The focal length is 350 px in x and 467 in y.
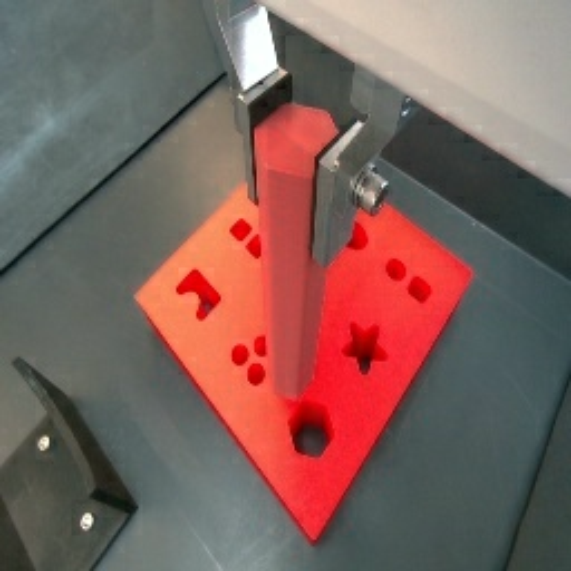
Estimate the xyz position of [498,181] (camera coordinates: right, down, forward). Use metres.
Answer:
(0.235, -0.083, 0.370)

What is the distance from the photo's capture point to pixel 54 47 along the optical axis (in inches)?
17.23

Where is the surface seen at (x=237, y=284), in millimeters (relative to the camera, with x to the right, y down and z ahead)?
(-39, -1, 329)

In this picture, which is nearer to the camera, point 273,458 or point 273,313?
point 273,313

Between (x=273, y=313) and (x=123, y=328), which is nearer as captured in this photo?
(x=273, y=313)

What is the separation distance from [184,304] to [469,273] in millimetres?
265

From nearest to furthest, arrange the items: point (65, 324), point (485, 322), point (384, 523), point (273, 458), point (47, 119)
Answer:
point (273, 458) < point (384, 523) < point (485, 322) < point (65, 324) < point (47, 119)

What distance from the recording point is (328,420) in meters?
0.28

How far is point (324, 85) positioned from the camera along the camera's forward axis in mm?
463

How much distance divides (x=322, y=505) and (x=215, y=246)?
0.20m

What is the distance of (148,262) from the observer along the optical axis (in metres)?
0.41

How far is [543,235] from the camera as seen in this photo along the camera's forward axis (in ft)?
1.19

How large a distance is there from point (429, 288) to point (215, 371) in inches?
7.88

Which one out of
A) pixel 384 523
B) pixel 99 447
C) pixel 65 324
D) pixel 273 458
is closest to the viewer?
pixel 273 458

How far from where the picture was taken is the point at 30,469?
1.020 ft

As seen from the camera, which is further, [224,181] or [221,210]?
[224,181]

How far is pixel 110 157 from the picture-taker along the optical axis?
0.47 meters

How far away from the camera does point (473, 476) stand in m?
0.29

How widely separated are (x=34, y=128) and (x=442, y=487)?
1.763ft

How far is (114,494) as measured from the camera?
266 millimetres

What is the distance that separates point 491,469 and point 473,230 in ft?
0.66

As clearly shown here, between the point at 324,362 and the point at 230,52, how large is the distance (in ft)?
0.69

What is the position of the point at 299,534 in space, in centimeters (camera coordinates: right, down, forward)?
(1.7, 15.3, 28.4)
